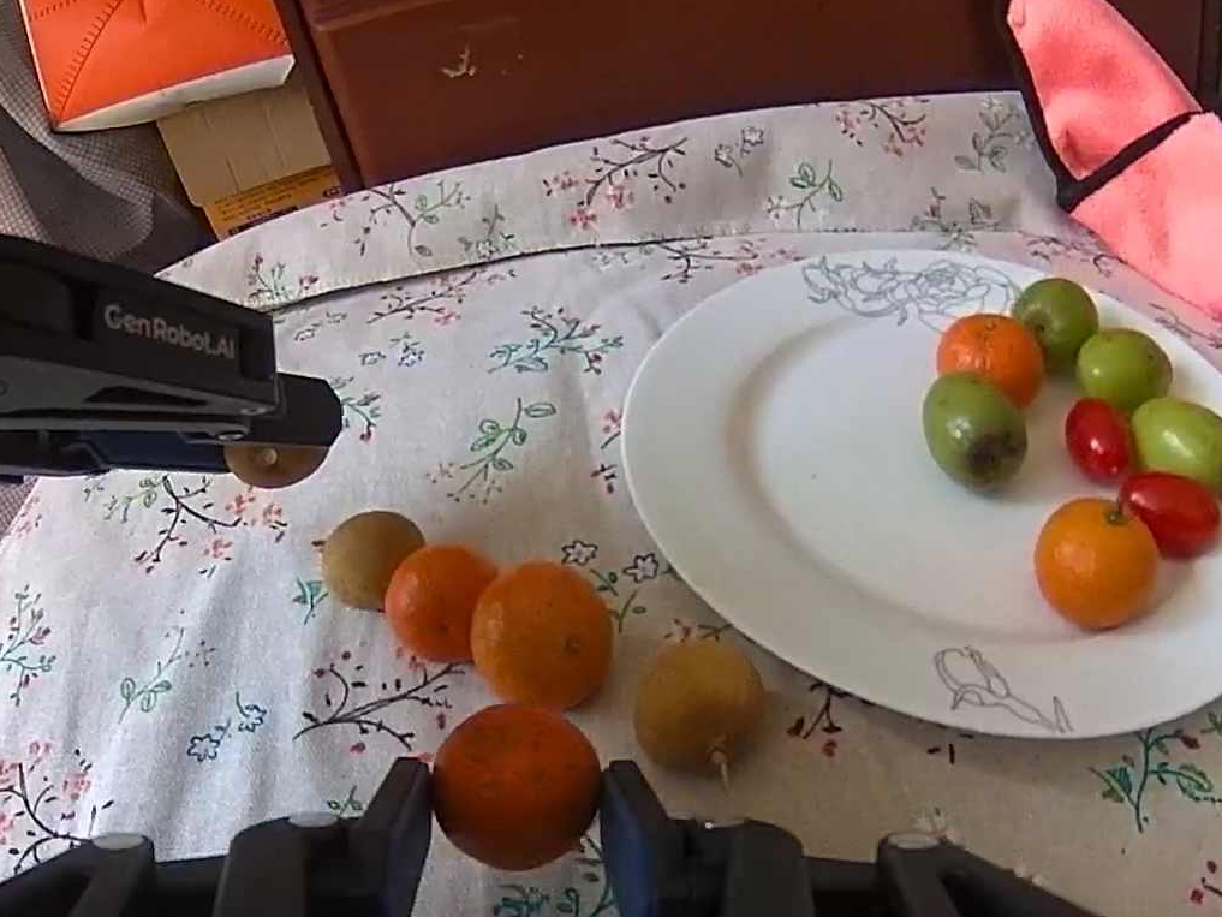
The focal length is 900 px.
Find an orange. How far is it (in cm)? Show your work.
Location: (519, 779)
Edge pixels: (478, 860), (552, 711)
Span in pixels = sqrt((552 - 478)**2 + (860 - 711)**2) = 166 px
Physical span ~ 2.5 cm
Distance = focal length * physical span / span in pixels = 900 * 2.5 / 166 = 13.6 cm
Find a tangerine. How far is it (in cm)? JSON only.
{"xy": [1000, 350], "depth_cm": 22.4}
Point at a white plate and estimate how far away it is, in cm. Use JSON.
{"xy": [786, 481], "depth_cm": 23.8}
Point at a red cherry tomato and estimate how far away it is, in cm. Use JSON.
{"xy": [1180, 513], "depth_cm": 18.2}
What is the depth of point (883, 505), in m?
0.225
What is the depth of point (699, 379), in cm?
26.4
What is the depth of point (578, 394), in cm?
29.1
